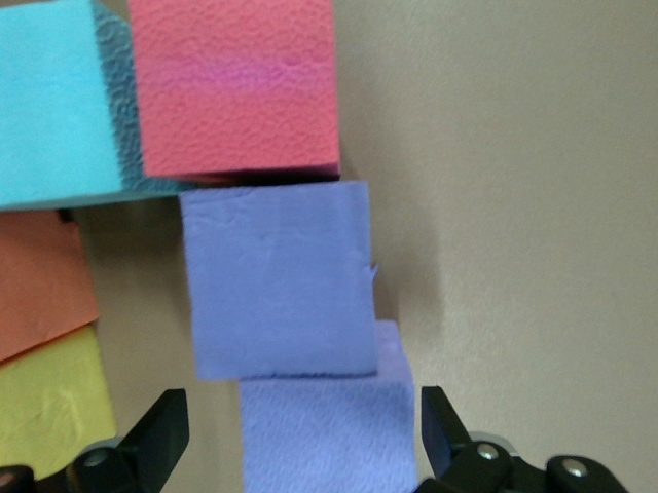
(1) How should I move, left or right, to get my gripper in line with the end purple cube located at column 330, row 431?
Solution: Right
